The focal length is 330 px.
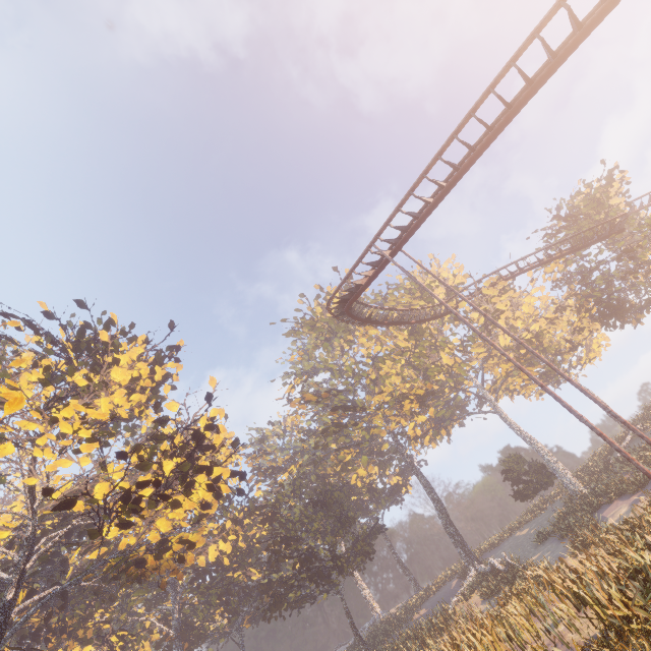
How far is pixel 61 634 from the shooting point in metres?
27.7

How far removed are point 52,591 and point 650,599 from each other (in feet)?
89.4

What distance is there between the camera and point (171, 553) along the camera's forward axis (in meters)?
22.9

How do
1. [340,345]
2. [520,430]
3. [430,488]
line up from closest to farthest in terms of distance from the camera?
[520,430]
[430,488]
[340,345]

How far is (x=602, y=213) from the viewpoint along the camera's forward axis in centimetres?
3194

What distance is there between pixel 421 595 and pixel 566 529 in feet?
85.1

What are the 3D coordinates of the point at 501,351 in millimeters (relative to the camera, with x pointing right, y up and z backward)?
(6379, -938, -11766)

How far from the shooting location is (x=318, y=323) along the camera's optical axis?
48750 millimetres

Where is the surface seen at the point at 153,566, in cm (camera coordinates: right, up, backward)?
(-1283, -1790, -2422)

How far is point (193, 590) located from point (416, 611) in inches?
1064

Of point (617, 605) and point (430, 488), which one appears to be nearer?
point (617, 605)

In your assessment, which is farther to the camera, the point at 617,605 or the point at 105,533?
the point at 105,533

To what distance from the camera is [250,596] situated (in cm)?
3684

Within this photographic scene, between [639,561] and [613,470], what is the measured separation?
2881cm

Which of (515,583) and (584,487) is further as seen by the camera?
(584,487)

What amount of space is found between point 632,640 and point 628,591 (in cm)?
175

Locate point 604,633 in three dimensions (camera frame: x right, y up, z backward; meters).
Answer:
(7.41, -8.16, -8.63)

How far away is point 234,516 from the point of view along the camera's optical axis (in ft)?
126

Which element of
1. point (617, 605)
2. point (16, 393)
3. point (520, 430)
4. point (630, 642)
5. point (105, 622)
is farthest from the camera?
point (520, 430)

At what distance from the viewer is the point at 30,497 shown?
67.7 feet

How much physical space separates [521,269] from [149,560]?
40.4 metres

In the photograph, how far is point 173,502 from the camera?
19750mm

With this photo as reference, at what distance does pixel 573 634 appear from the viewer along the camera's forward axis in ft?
31.6
